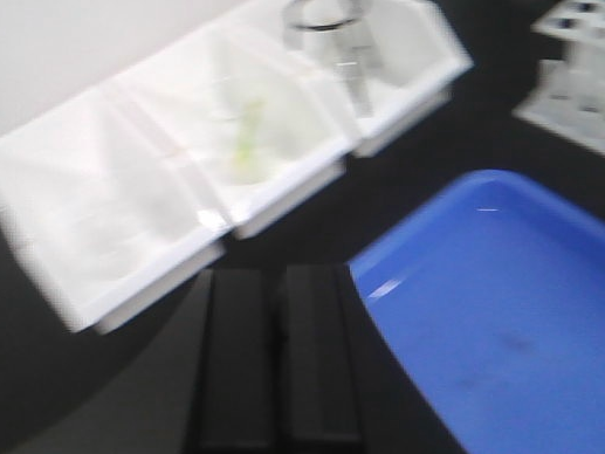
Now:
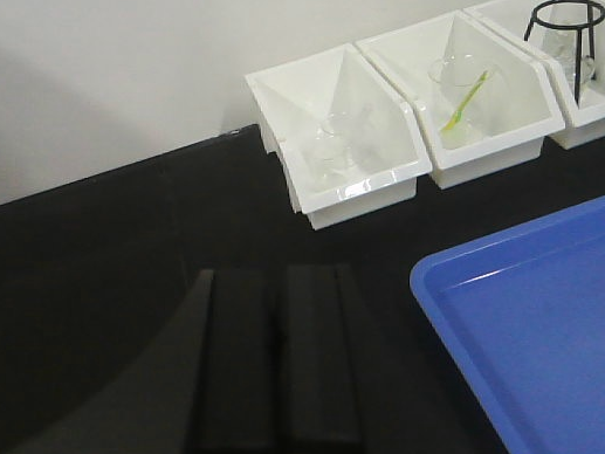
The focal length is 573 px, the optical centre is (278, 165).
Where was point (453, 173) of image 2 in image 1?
[252, 223]
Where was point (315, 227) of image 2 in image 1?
[103, 334]
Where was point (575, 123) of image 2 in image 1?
[361, 133]
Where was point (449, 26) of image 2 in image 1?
[207, 43]
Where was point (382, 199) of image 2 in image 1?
[175, 275]
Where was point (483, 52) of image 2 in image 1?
[250, 68]
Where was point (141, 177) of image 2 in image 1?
out of view
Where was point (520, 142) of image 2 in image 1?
[308, 170]
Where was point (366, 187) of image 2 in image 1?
[148, 277]
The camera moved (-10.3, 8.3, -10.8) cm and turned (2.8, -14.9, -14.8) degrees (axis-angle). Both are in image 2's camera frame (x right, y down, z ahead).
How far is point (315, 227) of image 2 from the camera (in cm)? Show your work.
Match in image 1: (103, 334)
Lens distortion: small
Corrected for the turn = (103, 334) rotated by (-2.8, 14.9, 14.8) degrees = (215, 325)
Shift in x = 215 − 315 = -100 px
Pixels from centre = 215 − 278 = -63 px
Depth = (focal length × move right − pixels from centre × move ahead) / shift = (573 × (-10.3) − (-63) × (-10.8)) / (-100) = (-5901.9 − 680.4) / (-100) = -6582.3 / (-100) = 65.8 cm
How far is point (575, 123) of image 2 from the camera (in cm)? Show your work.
Match in image 1: (361, 133)
Lens distortion: small
Corrected for the turn = (361, 133) rotated by (-2.8, 14.9, 14.8) degrees = (523, 204)
Shift in y = 204 − 123 = 81 px
Pixels from centre = 204 − 165 = 39 px
Depth = (focal length × move down − pixels from centre × move ahead) / shift = (573 × 8.3 − 39 × (-10.8)) / 81 = (4755.9 − (-421.2)) / 81 = 5177.1 / 81 = 63.9 cm
